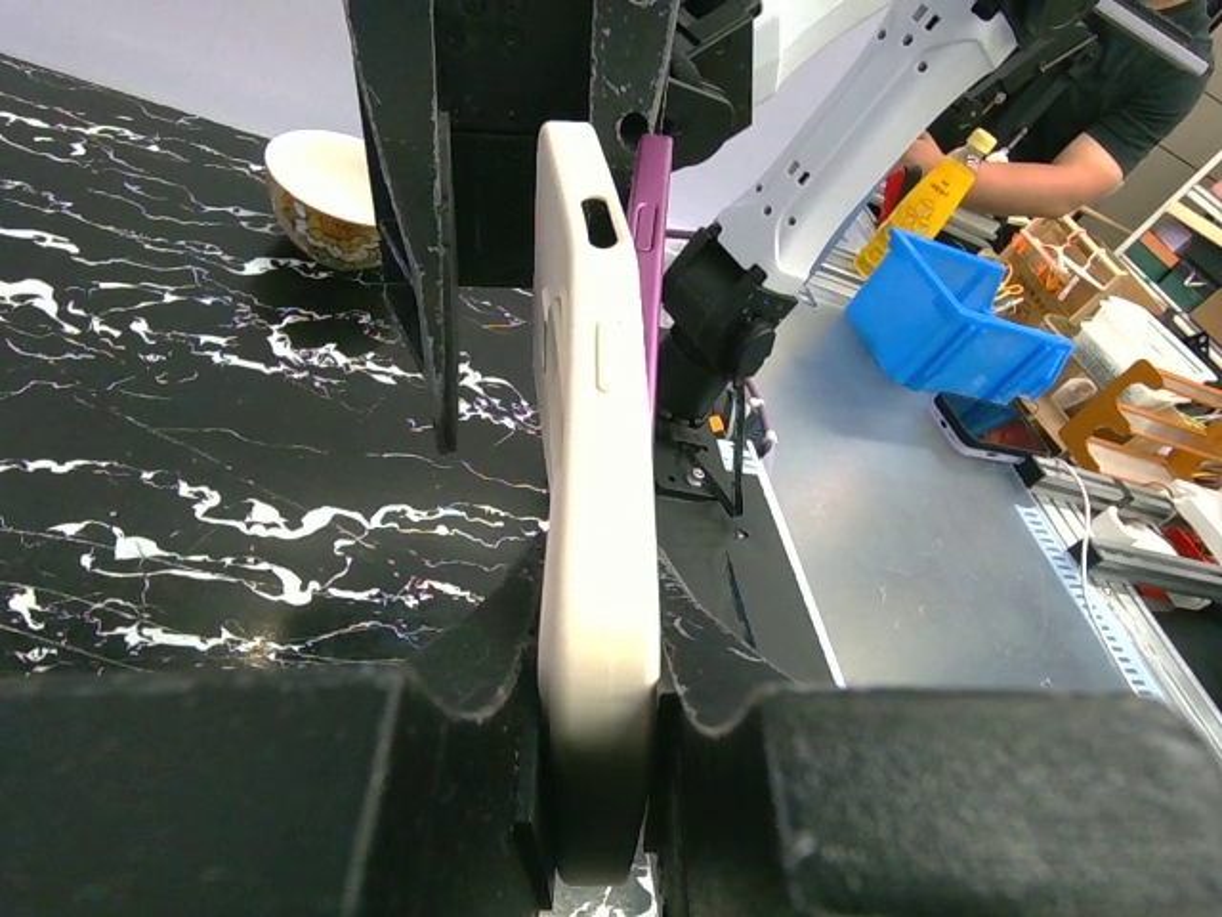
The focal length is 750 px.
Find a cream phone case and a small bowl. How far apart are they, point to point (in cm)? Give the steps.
Cream phone case: pixel (600, 629), depth ≈ 8.1 cm
Small bowl: pixel (294, 157), depth ≈ 53.5 cm
Difference in the image plane ≈ 33.3 cm
Depth difference = 53.5 - 8.1 = 45.4 cm
Straight-line distance = √(difference in the image plane² + depth difference²) = √(33.3² + 45.4²) = 56.3 cm
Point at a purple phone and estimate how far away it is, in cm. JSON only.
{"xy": [652, 180], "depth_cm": 16.8}
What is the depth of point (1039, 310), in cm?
340.3
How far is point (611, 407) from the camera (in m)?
0.100
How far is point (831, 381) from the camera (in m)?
0.788
